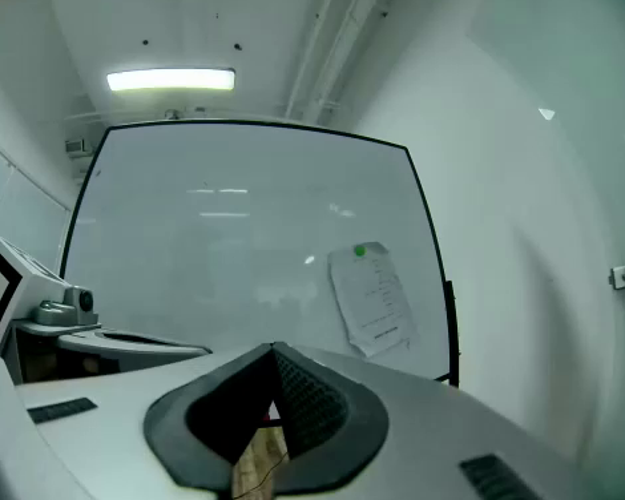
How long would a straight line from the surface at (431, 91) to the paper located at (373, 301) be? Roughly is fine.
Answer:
Roughly 1459 millimetres
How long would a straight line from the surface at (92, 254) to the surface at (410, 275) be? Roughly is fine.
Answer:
Roughly 925 millimetres
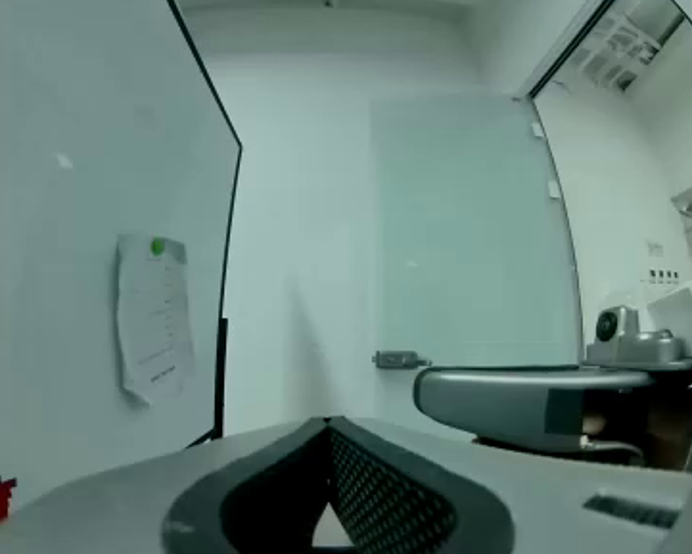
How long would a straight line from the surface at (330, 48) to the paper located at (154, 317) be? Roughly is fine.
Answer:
Roughly 1951 millimetres
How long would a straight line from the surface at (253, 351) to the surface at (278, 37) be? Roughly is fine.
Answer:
Roughly 2036 millimetres
